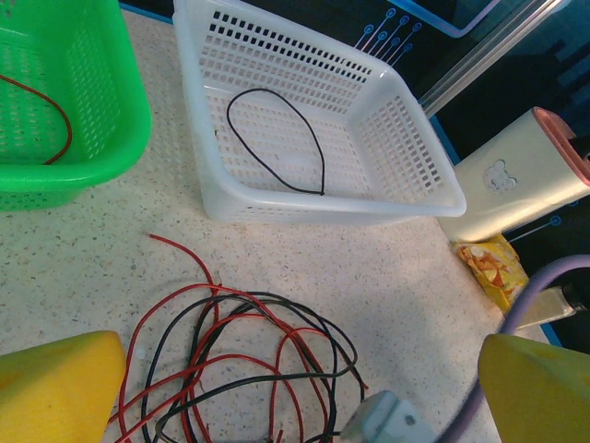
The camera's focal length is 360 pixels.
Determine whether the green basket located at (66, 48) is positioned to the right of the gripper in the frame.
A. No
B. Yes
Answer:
A
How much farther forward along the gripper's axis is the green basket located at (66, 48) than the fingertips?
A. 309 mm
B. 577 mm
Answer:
A
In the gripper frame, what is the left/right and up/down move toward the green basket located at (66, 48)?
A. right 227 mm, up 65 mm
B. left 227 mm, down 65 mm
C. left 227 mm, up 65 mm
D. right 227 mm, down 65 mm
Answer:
C
